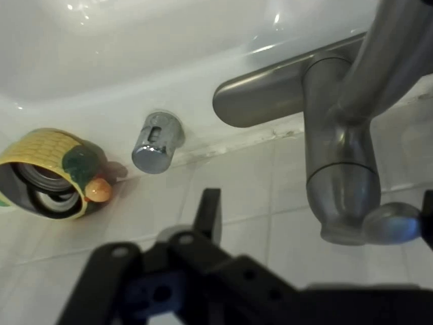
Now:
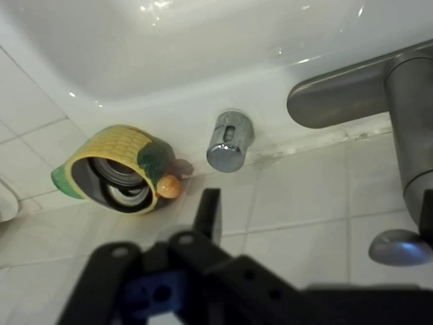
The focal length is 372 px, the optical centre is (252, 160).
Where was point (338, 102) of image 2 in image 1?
[262, 101]
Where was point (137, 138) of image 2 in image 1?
[63, 141]
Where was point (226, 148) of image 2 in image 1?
[151, 149]
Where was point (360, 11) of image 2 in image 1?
[274, 13]
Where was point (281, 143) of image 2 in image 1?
[212, 143]
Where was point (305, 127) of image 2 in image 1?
[232, 126]
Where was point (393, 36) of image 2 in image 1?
[307, 37]
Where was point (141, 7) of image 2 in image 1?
[69, 6]
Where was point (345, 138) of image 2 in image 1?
[273, 137]
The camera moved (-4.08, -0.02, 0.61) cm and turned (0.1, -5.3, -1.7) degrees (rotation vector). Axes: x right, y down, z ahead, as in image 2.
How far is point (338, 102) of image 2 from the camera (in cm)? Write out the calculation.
Match in image 1: (262, 101)
Lens distortion: small
With the camera's turn undone = (262, 101) rotated by (-0.1, 5.3, 1.7) degrees = (298, 102)
Parallax in x = 298 − 338 = -40 px
Pixels from centre = 298 − 252 = 46 px
Depth = (focal length × move right − pixels from centre × move ahead) / parallax = (372 × (-4.08) − 46 × 0.61) / (-40) = (-1517.76 − 28.06) / (-40) = -1545.82 / (-40) = 38.6 cm
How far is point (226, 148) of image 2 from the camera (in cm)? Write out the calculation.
Match in image 1: (151, 149)
Lens distortion: small
With the camera's turn undone = (151, 149) rotated by (-0.1, 5.3, 1.7) degrees = (187, 147)
Parallax in x = 187 − 226 = -39 px
Pixels from centre = 187 − 252 = -65 px
Depth = (focal length × move right − pixels from centre × move ahead) / parallax = (372 × (-4.08) − (-65) × 0.61) / (-39) = (-1517.76 − (-39.65)) / (-39) = -1478.11 / (-39) = 37.9 cm
